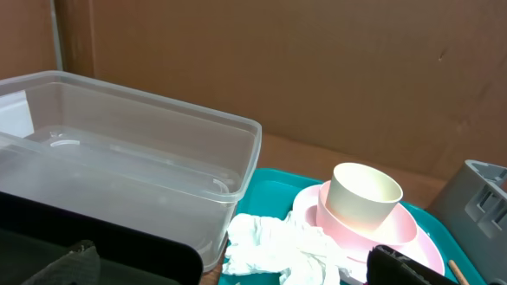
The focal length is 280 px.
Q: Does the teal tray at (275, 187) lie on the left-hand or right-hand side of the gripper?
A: Right, that's it.
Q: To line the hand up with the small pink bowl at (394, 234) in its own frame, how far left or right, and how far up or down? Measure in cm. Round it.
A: You'd move 18 cm to the right and 15 cm down.
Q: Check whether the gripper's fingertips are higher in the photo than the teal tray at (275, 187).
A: No.
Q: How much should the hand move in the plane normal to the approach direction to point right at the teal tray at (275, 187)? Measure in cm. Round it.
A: The sideways and vertical offset from the gripper's axis to the teal tray at (275, 187) is 6 cm to the right and 16 cm down.
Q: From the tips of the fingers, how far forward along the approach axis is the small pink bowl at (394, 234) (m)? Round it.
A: 0.18 m forward.
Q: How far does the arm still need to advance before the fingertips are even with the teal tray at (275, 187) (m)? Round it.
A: The teal tray at (275, 187) is 0.30 m ahead.
